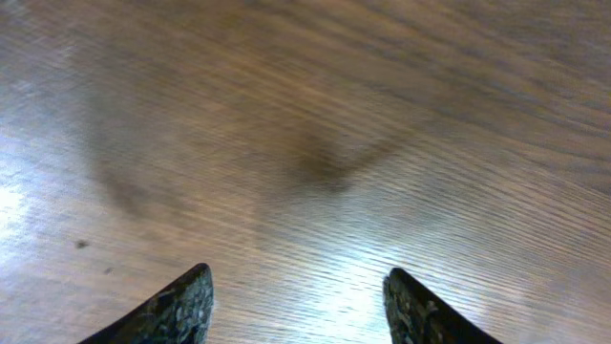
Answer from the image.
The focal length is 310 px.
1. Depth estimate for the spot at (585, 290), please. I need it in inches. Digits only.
6.0
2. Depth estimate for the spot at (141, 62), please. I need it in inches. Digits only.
3.6
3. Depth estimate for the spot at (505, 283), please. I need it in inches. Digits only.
5.6
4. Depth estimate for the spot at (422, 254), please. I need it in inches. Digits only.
5.1
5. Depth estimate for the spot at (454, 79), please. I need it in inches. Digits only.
4.3
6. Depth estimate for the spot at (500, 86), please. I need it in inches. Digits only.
4.4
